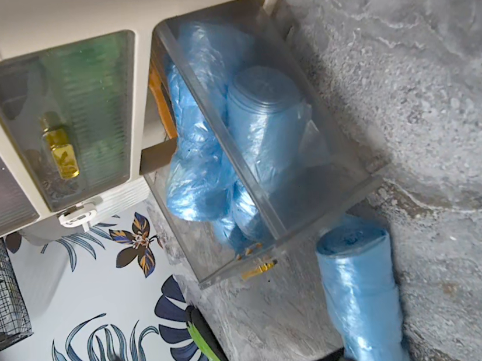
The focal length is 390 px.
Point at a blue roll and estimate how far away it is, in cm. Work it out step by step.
Location: (354, 248)
Opposite edges: (332, 320), (401, 308)
Size in the image = √((401 − 332)² + (320 − 308)²) = 70 px
True size ≈ 3.7 cm
Distance from the camera = focal length × true size ÷ size in the image = 390 × 3.7 ÷ 70 = 20.6 cm
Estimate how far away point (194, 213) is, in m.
0.22
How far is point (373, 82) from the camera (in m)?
0.19
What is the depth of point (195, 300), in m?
0.73
